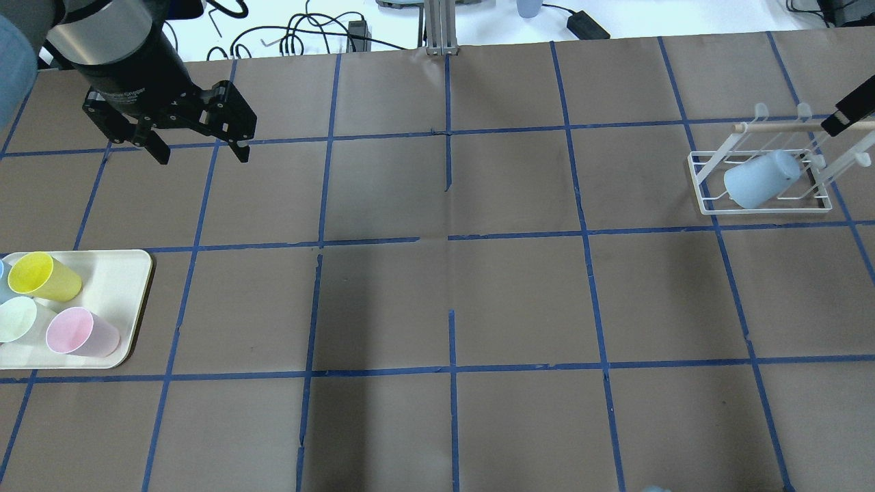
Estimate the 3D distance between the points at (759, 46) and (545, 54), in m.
0.46
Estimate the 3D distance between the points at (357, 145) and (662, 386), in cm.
71.2
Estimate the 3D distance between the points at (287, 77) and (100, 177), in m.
0.44
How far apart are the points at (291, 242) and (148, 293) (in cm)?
27.0
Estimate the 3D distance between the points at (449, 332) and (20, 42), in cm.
65.3
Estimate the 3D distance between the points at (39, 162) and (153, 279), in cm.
41.7
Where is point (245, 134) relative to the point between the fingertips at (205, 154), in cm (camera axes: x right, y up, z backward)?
6.7, 1.1, 5.4
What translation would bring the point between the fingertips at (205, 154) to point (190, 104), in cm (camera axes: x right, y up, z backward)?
3.1, 3.0, 9.3
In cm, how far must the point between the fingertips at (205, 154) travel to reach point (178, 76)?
13.2
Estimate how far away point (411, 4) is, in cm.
123.1
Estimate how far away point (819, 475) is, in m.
0.70
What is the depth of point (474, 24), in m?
1.22
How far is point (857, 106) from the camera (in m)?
0.50
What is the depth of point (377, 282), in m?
0.86
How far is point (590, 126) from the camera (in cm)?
96.6
